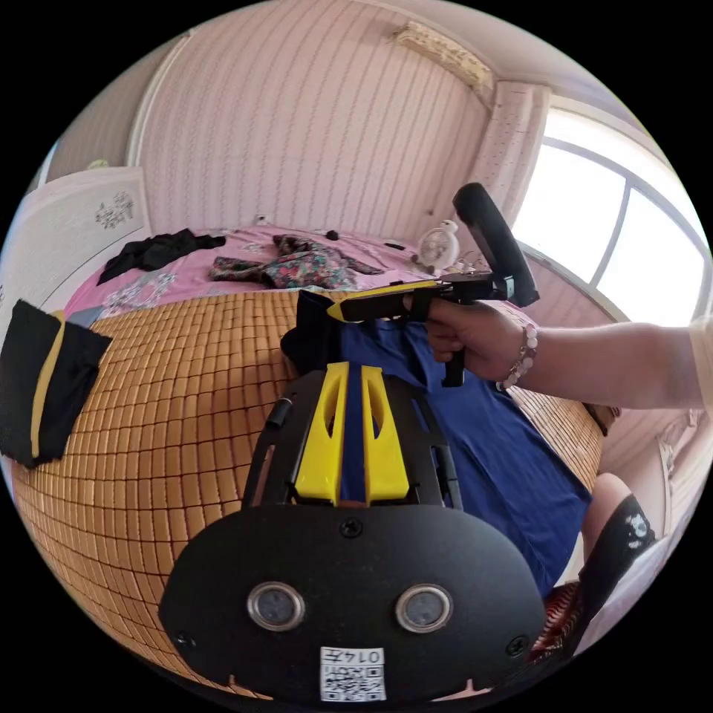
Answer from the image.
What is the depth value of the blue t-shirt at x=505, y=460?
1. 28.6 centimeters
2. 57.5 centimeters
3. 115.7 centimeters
1. 28.6 centimeters

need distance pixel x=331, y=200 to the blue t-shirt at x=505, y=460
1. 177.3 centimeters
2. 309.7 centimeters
1. 177.3 centimeters

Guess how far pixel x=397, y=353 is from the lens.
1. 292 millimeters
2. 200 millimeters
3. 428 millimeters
3. 428 millimeters

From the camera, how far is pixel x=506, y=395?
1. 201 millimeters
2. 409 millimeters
2. 409 millimeters

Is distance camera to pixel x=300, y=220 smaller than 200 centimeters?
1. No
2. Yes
2. Yes

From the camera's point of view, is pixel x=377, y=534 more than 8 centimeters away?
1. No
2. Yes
1. No

